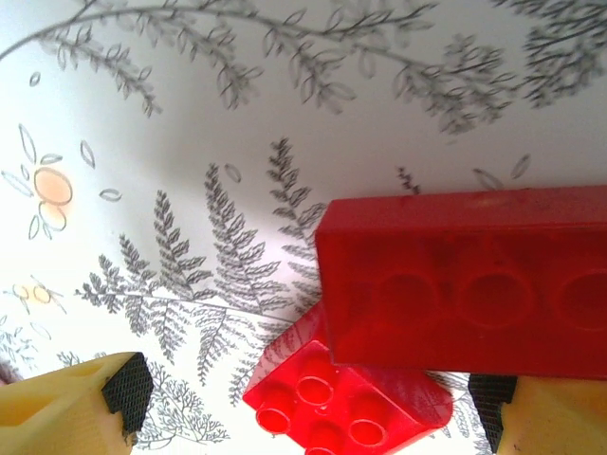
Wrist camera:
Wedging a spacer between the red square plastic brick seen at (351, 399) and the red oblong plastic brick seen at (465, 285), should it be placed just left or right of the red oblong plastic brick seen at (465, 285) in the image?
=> Left
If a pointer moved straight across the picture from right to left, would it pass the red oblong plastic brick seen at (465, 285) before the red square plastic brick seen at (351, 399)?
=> Yes
